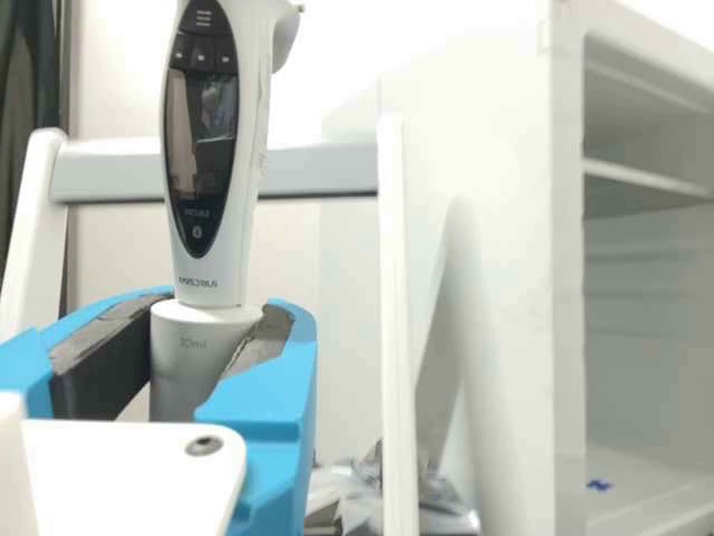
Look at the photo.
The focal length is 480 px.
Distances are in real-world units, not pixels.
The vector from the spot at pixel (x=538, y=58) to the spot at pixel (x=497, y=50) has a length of 0.042 metres.
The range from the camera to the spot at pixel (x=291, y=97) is 1.237 metres.
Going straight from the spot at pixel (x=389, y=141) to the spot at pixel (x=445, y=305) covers 0.143 metres.
